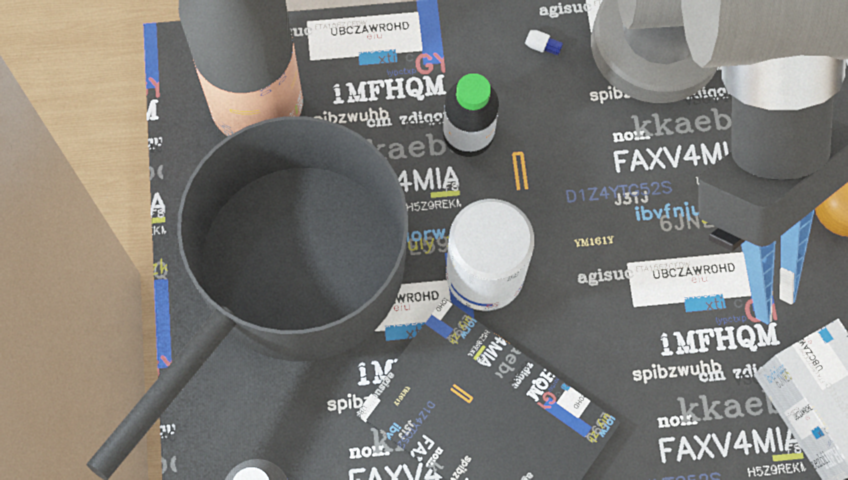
Input: What's the z-distance of the plug at (543, 42) from the camera? I need it in m. Answer in JSON.
Output: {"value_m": 1.34}
Input: Could you estimate how far the can at (488, 254) is from the camera? I need it in m. Answer in JSON.
Output: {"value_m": 1.17}
Input: From this vantage point, how far off is the book at (484, 407)? I need it in m. Answer in JSON.
Output: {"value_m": 1.23}
Input: What depth does the camera see the pot at (281, 253) at? I need it in m. Answer in JSON.
Output: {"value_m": 1.28}
